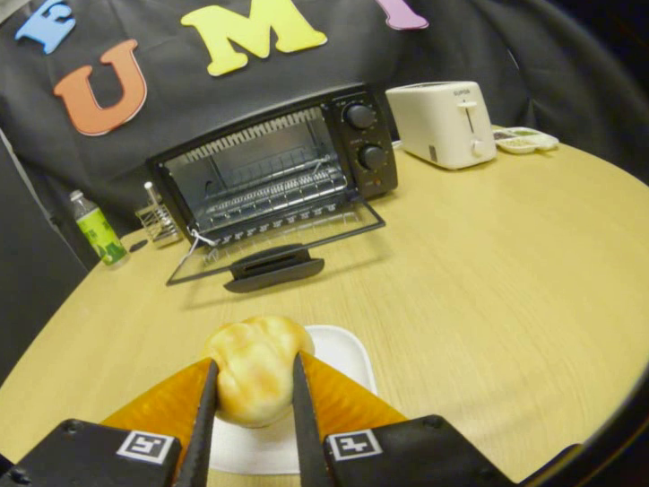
I'd like to know how much farther the spot at pixel <106, 87> is than the spot at pixel <256, 385> from where the camera is. Report lengths in millimeters. Answer: 430mm
From the camera's viewpoint, is the spot at pixel <64, 364> closer in than the spot at pixel <156, 238>? Write 1 for yes and 0 for no. Answer: 1
What's the range from the camera to the spot at pixel <387, 152>? Report lengths in millimeters. Answer: 377mm
